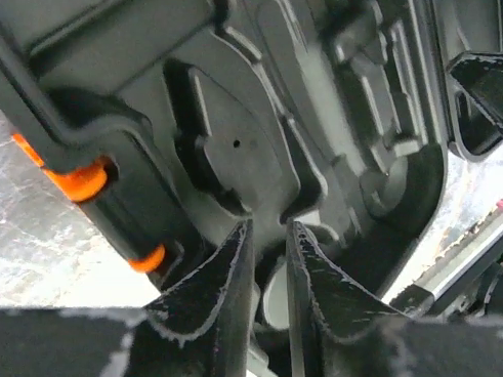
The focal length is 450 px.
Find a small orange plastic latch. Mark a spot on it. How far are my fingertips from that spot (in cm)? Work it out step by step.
Where the fingertips would meet: at (268, 232), depth: about 14.9 cm
Small orange plastic latch: at (148, 264), depth: about 13.0 cm
Forward = object depth - fingertip depth = 13.0 - 14.9 = -1.9 cm
Right of the fingertips: about -3.5 cm
Down from the fingertips: about 0.7 cm
Distance = sqrt(forward^2 + right^2 + down^2) = sqrt((-1.9)^2 + (-3.5)^2 + 0.7^2) = 4.0 cm
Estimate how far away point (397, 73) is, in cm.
18.9
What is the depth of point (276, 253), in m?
0.182
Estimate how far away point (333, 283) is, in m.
0.092
